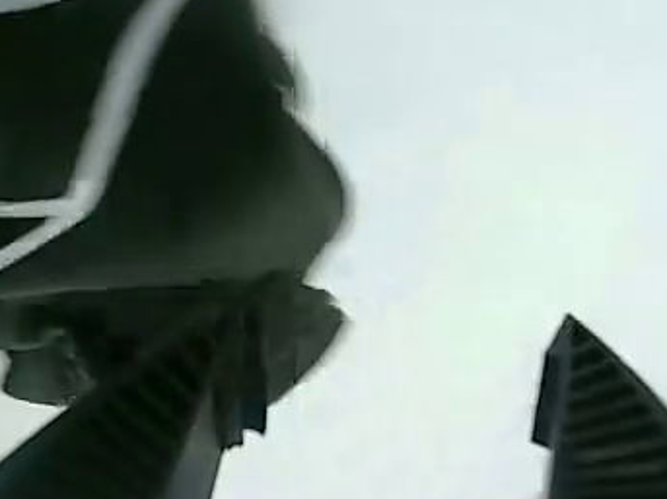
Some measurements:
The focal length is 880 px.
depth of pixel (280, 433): 9.6 inches.
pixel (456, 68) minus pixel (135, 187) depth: 2.7 inches.
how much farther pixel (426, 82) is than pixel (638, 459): 5.2 inches.
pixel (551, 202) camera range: 9.9 inches.
